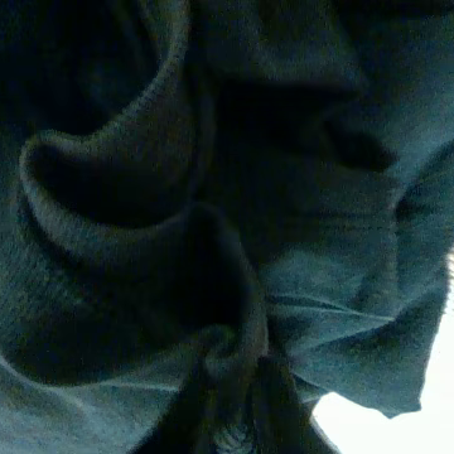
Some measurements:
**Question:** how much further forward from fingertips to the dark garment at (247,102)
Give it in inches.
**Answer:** 2.5 inches

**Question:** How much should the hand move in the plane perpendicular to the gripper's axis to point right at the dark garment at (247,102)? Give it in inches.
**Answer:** 0.2 inches right / 2.1 inches up

